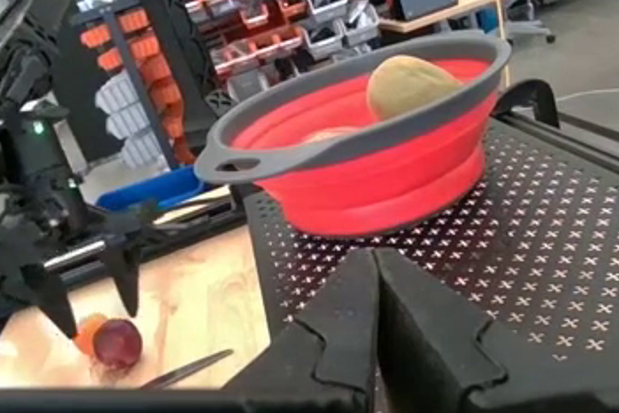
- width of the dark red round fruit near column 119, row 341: 0.045 meters.
